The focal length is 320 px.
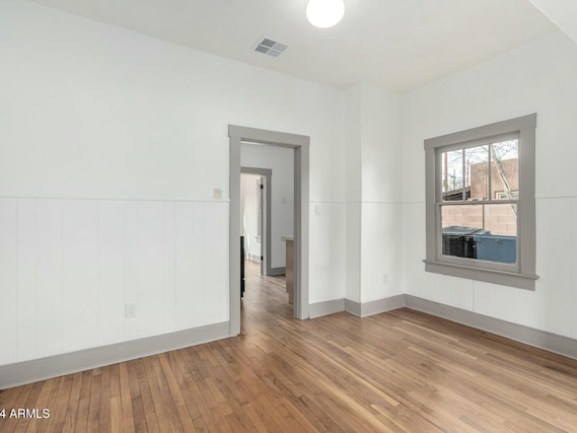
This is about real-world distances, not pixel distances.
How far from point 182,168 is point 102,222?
2.66 feet

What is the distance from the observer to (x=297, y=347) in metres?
3.01

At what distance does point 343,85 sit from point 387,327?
2.92 metres

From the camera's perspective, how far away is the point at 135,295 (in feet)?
9.46

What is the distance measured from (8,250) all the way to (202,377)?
1.70 m

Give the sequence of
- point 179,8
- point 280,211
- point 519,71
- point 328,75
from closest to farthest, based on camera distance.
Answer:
point 179,8 → point 519,71 → point 328,75 → point 280,211

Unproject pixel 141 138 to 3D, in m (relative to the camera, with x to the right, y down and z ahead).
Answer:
(-1.30, -0.70, 2.92)

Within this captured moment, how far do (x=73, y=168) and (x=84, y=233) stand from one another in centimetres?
53

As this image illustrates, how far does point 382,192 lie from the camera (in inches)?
160

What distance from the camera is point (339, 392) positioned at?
87.5 inches

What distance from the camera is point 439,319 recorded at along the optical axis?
12.2 ft

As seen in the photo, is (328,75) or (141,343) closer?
(141,343)

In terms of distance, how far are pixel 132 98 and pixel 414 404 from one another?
3.26 meters

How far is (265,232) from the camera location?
6734 millimetres

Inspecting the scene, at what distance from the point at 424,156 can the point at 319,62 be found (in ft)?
5.76

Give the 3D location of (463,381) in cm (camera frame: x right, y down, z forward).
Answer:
(130, 122, 232)

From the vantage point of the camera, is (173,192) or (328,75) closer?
(173,192)

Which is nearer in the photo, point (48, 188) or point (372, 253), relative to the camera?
point (48, 188)

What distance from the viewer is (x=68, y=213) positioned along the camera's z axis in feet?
8.65

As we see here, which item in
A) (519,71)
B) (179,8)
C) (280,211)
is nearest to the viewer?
(179,8)

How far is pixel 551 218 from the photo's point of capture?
2822 mm

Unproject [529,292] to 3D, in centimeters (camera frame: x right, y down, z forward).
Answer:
(231, 73, 298)

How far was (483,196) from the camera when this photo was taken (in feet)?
11.4
